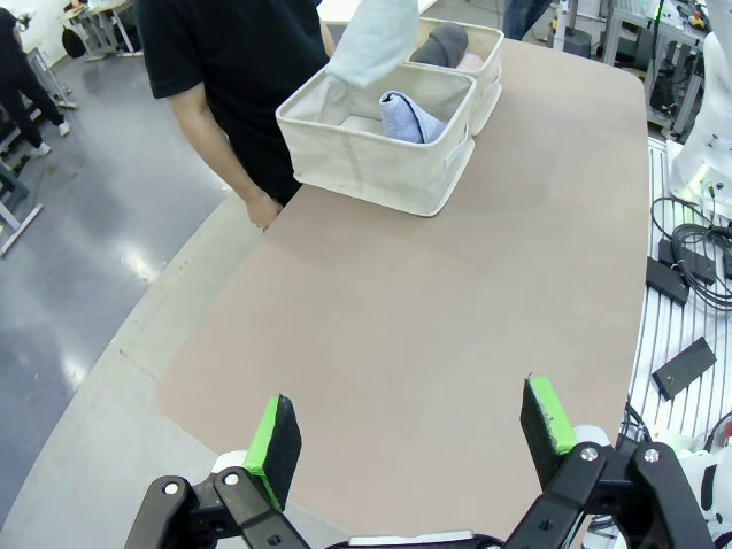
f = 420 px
The image puts the spot at (541, 36) at a depth of 281.5 cm.
The image puts the spot at (170, 230) at a depth of 197.6 cm.
The image puts the spot at (478, 480) at a depth of 42.8 cm.
The image puts the spot at (451, 322) at a depth of 54.5 cm.
The image puts the spot at (35, 198) at a depth of 240.3 cm.
The image puts the spot at (694, 300) at a depth of 65.4 cm.
